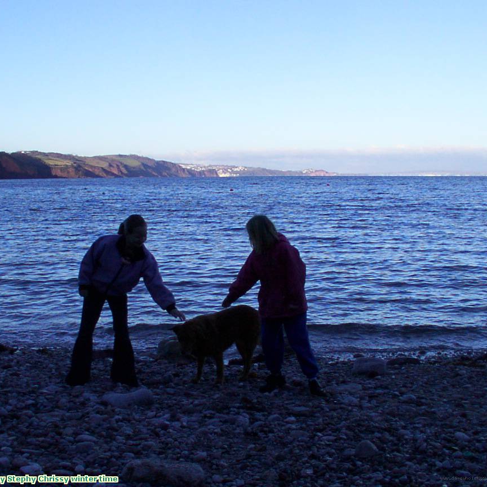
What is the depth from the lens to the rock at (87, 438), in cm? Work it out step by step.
Edge pixels: (75, 438), (96, 439)
Actual size across the line of sight ≈ 18.4 cm
Apparent size = √((96 − 75)² + (439 − 438)²) = 21 px
Focal length ≈ 570 px
Distance from the camera = focal length × actual size / apparent size = 570 × 18.4 / 21 = 499.4 cm
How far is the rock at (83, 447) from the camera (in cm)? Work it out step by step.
Edge pixels: (75, 448), (94, 446)
Actual size across the line of sight ≈ 16.2 cm
Apparent size = √((94 − 75)² + (448 − 446)²) = 19 px
Distance from the camera = focal length × actual size / apparent size = 570 × 16.2 / 19 = 486.0 cm
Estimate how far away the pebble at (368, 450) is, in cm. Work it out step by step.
Edge pixels: (355, 449), (378, 449)
Actual size across the line of sight ≈ 19.5 cm
Apparent size = 378 − 355 = 23 px
Distance from the camera = focal length × actual size / apparent size = 570 × 19.5 / 23 = 483.3 cm
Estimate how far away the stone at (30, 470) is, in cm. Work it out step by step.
Edge pixels: (19, 469), (42, 469)
Actual size across the line of sight ≈ 16.9 cm
Apparent size = 42 − 19 = 23 px
Distance from the camera = focal length × actual size / apparent size = 570 × 16.9 / 23 = 418.8 cm
